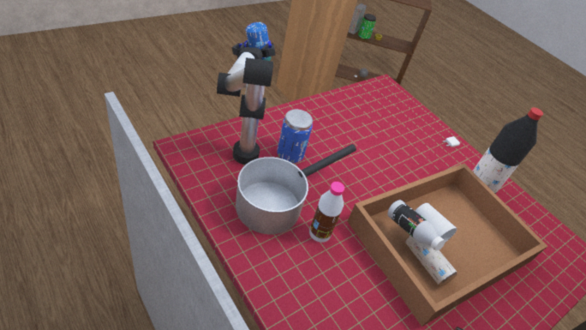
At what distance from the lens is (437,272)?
3.257 ft

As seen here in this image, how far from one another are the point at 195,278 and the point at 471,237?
2.424ft

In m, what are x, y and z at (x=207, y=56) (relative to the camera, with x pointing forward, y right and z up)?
(2.840, -0.576, 0.735)

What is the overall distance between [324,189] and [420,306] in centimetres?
38.7

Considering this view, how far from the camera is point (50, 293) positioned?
5.339ft

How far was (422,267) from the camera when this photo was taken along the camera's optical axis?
1043 millimetres

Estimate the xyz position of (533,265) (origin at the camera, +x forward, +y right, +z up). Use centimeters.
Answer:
(111.0, 62.9, -26.2)

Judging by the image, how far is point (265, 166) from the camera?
109.4 cm

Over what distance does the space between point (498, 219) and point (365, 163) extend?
15.43 inches

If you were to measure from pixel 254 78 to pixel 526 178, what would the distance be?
2.249m

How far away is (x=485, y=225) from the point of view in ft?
3.841

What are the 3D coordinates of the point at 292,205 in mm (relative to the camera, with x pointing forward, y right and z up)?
(1101, -1, -104)

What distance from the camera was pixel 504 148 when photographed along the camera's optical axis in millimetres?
1103

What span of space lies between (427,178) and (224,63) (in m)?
1.988

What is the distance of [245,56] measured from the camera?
3.844 feet

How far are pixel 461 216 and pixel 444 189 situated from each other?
99 mm

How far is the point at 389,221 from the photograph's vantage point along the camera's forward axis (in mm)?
1122

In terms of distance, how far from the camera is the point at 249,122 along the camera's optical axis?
1074mm
